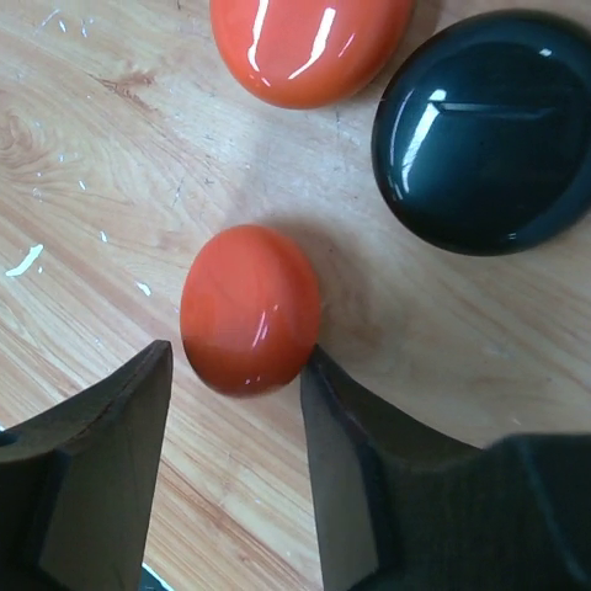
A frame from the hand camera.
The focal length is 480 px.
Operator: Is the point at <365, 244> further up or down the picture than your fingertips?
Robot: up
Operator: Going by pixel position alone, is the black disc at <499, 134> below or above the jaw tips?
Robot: above
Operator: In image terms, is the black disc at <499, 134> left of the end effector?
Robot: no
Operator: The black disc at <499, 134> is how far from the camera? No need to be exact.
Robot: 94 mm
